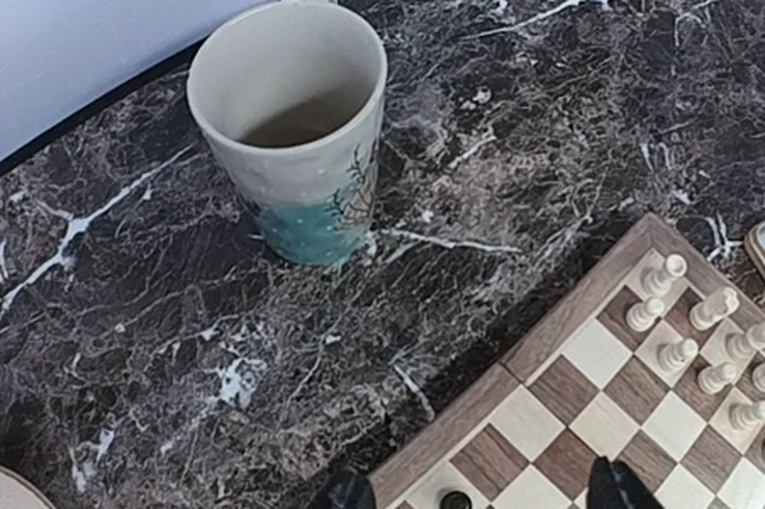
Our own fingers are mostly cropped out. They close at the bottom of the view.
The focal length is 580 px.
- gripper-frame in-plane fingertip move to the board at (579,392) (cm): 5.6 to the right; 13.7 down
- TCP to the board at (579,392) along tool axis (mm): 164
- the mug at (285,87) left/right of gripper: left
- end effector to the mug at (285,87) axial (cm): 23.7
